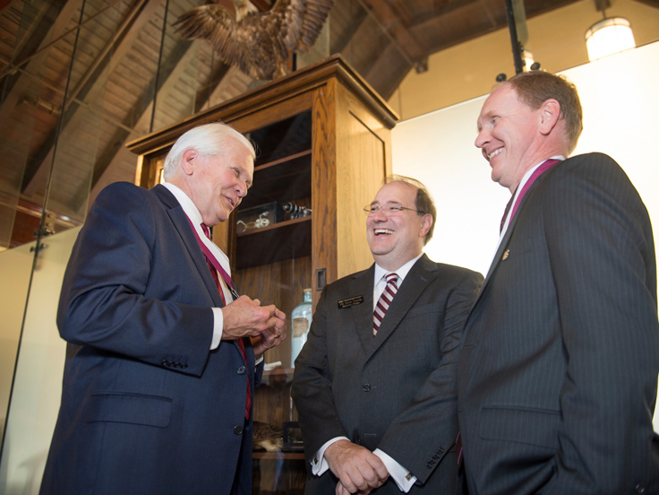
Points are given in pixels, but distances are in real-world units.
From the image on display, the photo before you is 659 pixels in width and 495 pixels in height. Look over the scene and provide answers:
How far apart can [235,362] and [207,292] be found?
0.19 metres

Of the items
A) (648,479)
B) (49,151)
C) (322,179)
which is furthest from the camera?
(49,151)

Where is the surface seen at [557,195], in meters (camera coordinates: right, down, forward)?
(0.43, -0.10, 0.94)

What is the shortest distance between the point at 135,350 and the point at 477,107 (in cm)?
196

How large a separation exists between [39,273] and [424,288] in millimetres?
2538

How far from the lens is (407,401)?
147cm

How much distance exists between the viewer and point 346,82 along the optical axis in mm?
2284

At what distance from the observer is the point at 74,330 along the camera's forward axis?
104cm

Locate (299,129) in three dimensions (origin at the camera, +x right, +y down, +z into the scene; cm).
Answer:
(-14, -55, 231)

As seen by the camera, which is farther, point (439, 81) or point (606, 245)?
point (439, 81)

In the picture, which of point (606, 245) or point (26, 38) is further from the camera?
point (26, 38)

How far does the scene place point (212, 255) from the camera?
1.38 m

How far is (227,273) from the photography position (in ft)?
4.73

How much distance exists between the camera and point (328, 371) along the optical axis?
170cm

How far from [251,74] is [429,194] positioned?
6.06ft

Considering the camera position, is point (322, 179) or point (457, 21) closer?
point (322, 179)

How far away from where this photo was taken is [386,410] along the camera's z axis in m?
1.47

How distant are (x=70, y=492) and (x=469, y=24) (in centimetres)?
292

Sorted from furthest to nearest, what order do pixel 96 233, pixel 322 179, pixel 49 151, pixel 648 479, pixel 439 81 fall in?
pixel 49 151 → pixel 439 81 → pixel 322 179 → pixel 96 233 → pixel 648 479

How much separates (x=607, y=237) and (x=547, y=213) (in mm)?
123

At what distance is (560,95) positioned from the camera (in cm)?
124

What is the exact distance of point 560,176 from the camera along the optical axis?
96cm

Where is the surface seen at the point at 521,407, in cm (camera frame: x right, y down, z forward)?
(34, 28, 87)
